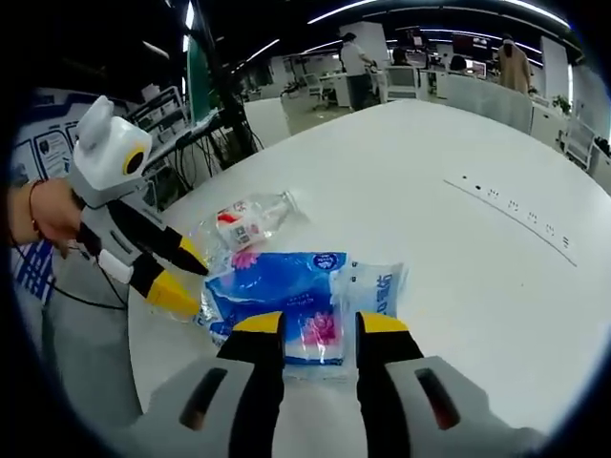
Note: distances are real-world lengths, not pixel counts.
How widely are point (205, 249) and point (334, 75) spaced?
4361mm

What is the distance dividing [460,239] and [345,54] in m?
3.73

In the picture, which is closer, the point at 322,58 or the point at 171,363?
the point at 171,363

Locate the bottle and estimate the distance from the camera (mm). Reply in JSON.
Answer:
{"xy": [243, 219], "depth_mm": 230}

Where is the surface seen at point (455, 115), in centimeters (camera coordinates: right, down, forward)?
(50.9, -39.0, 52.6)

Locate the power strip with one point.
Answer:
(523, 215)

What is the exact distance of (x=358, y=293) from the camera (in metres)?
0.17

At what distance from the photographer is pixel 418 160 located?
1.099 feet

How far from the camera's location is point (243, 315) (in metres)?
0.17

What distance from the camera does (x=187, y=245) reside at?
0.582ft

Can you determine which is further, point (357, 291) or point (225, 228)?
point (225, 228)

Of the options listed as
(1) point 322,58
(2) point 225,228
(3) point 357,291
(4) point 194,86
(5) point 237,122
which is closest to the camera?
(3) point 357,291

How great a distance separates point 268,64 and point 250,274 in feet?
18.68

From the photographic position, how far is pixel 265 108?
169.3cm

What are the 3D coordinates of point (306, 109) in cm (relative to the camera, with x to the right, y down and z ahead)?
(-22.1, -265.3, 417.8)

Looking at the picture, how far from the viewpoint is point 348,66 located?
2.67 metres

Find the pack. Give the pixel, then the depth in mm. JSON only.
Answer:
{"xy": [286, 291], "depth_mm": 162}

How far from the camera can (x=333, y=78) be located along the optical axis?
3383 millimetres

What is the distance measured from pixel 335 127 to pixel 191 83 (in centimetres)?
42.4

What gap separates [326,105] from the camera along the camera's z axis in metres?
4.06
